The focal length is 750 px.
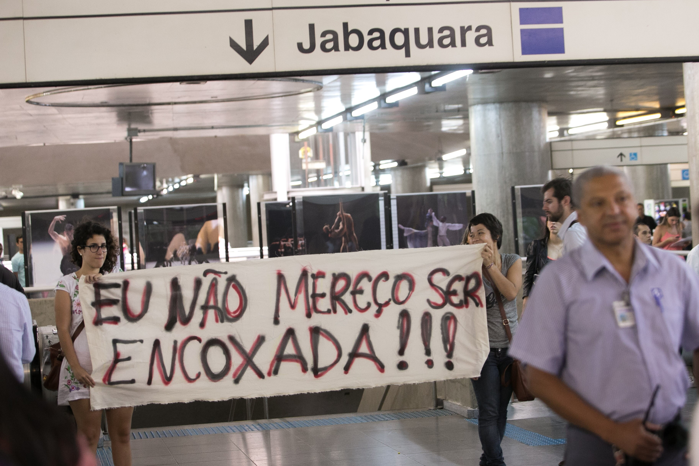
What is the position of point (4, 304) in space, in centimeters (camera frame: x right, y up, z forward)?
(-191, -40, 417)

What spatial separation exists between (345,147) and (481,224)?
17.3m

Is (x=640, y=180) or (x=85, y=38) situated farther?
(x=640, y=180)

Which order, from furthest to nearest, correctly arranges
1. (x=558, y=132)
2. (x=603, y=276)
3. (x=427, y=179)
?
(x=427, y=179) → (x=558, y=132) → (x=603, y=276)

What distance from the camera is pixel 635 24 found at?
5.06 metres

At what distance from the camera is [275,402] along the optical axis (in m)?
11.8

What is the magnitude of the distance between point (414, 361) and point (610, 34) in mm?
2621

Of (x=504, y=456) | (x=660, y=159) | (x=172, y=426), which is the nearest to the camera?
(x=504, y=456)

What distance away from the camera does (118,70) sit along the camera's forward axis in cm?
470

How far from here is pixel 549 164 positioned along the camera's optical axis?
18.1m

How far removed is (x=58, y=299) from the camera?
471cm

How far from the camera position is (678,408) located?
2.40 m

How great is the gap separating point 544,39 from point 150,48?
101 inches

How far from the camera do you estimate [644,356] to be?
2293mm

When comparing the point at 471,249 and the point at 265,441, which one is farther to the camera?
the point at 265,441

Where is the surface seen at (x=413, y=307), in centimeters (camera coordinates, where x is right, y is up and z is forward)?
(46, -54, 546)

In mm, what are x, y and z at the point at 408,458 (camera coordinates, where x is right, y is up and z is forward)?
(462, -1780, 5922)

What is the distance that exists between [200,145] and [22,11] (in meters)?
22.9

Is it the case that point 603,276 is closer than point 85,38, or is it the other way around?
point 603,276

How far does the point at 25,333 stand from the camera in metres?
4.39

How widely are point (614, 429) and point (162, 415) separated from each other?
1004cm

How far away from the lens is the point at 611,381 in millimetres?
2318

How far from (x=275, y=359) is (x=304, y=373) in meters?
0.23
